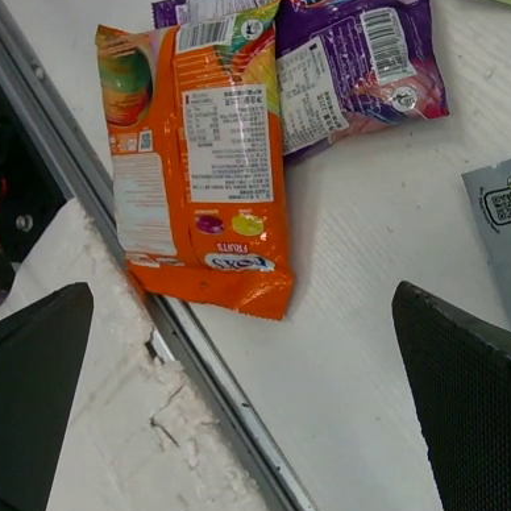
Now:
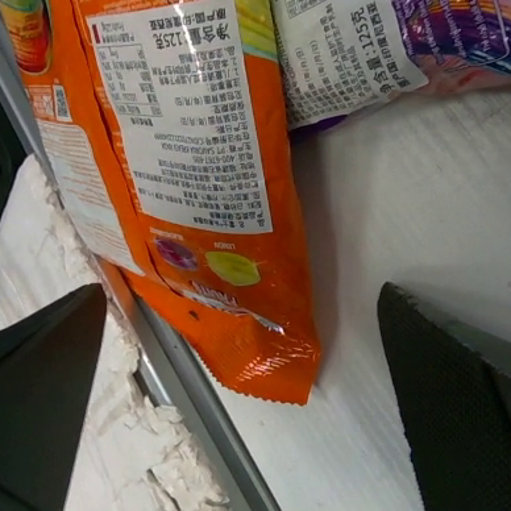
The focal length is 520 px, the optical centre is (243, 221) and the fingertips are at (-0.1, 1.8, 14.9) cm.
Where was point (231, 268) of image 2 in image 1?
[247, 225]
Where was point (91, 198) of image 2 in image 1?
[148, 202]
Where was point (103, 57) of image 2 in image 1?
[188, 111]
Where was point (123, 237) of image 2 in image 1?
[168, 225]
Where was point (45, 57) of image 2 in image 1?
[138, 116]
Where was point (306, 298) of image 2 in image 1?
[286, 246]
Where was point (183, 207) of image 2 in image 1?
[223, 190]
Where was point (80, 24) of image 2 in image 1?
[176, 95]
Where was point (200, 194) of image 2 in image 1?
[236, 180]
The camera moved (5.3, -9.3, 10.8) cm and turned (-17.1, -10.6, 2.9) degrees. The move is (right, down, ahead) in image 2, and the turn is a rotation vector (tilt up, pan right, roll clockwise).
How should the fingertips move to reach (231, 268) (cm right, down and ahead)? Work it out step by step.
In image 1: (247, 225)
Lens distortion: small
Without the rotation = (247, 225) rotated by (17.1, 10.6, -2.9) degrees = (344, 61)
Shift in y = 61 − 268 = -207 px
Pixels from centre = 61 − 221 = -160 px
Depth = (focal length × move down − pixels from centre × move ahead) / shift = (520 × (-9.3) − (-160) × 10.8) / (-207) = (-4836 − (-1728)) / (-207) = -3108 / (-207) = 15.0 cm
Right of the camera = (x − centre x) × depth / focal length = (231 − 243) × 15.0 / 520 = -0.3 cm
Down from the camera = (y − centre y) × depth / focal length = (268 − 221) × 15.0 / 520 = 1.4 cm
From the fingertips = (right, down, depth) − fingertips = (-0.3, 1.4, 15.0) − (-0.1, 1.8, 14.9) = (-0.2, -0.4, 0.1) cm
Would the fingertips close on that exact spot? yes
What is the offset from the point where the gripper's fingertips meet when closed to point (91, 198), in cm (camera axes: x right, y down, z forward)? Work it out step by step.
In image 1: (148, 202)
Lens distortion: small
Without the rotation = (148, 202) rotated by (17.1, 10.6, -2.9) degrees = (238, 44)
Shift in y = 44 − 198 = -154 px
Pixels from centre = 44 − 221 = -177 px
Depth = (focal length × move down − pixels from centre × move ahead) / shift = (520 × (-9.3) − (-177) × 10.8) / (-154) = (-4836 − (-1911.6)) / (-154) = -2924.4 / (-154) = 19.0 cm
Right of the camera = (x − centre x) × depth / focal length = (91 − 243) × 19.0 / 520 = -5.6 cm
Down from the camera = (y − centre y) × depth / focal length = (198 − 221) × 19.0 / 520 = -0.8 cm
From the fingertips = (right, down, depth) − fingertips = (-5.6, -0.8, 19.0) − (-0.1, 1.8, 14.9) = (-5.5, -2.6, 4.1) cm
Would the fingertips close on that exact spot? no
